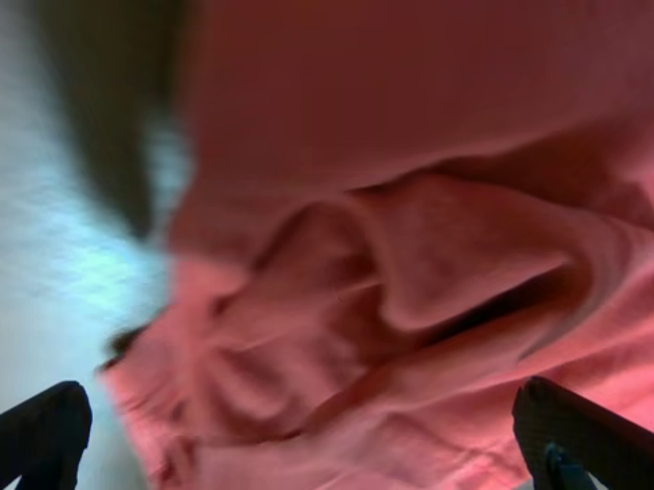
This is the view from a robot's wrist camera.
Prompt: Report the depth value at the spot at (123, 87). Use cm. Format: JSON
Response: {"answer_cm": 10.0}

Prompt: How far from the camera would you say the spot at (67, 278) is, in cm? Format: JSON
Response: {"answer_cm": 12.2}

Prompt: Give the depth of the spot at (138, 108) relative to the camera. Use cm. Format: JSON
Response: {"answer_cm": 10.3}

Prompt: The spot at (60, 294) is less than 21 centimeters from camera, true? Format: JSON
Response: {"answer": true}

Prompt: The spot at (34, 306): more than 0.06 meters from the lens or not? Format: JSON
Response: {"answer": true}

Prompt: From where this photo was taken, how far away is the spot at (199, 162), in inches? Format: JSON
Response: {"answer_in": 4.1}

